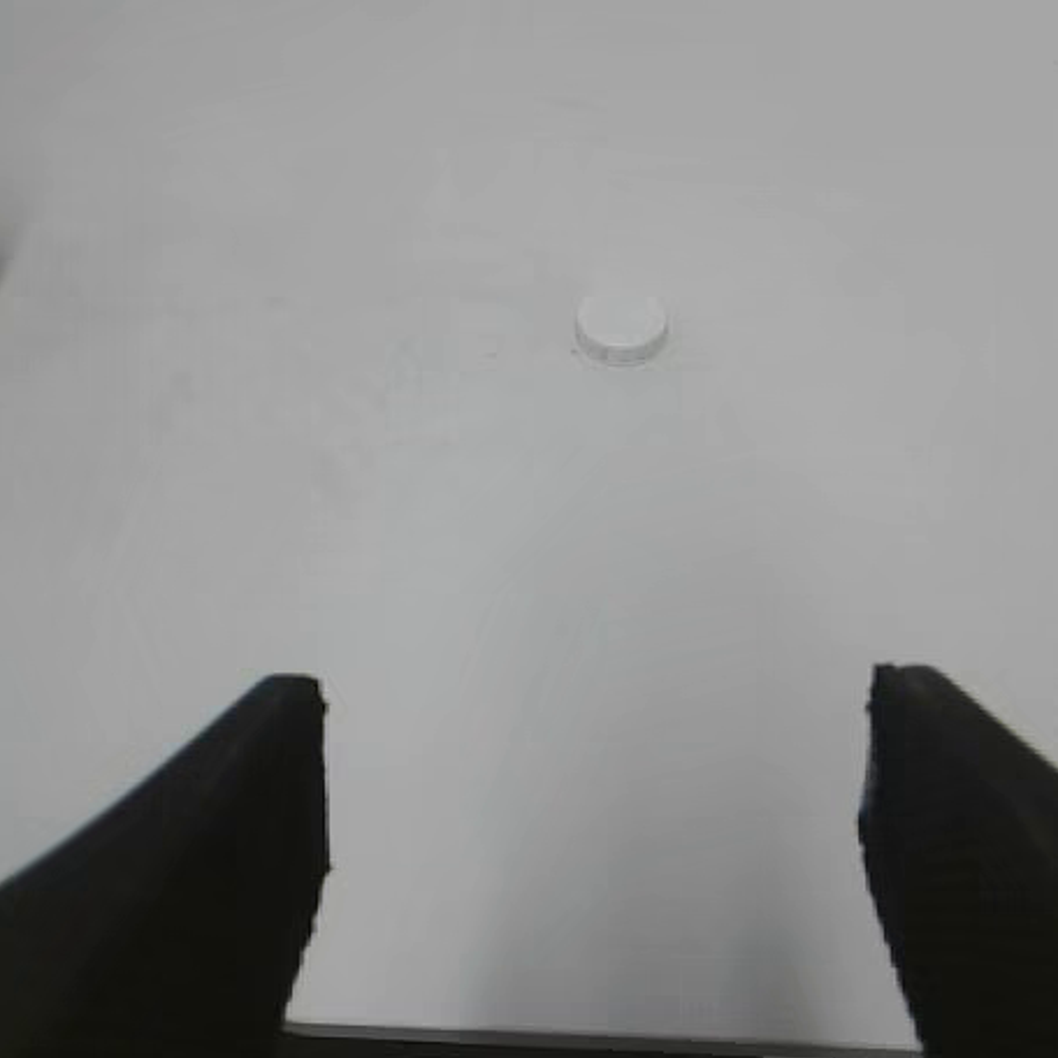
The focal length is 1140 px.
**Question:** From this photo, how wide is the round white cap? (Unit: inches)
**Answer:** 1.4 inches

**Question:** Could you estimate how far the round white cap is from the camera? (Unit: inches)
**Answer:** 18.1 inches

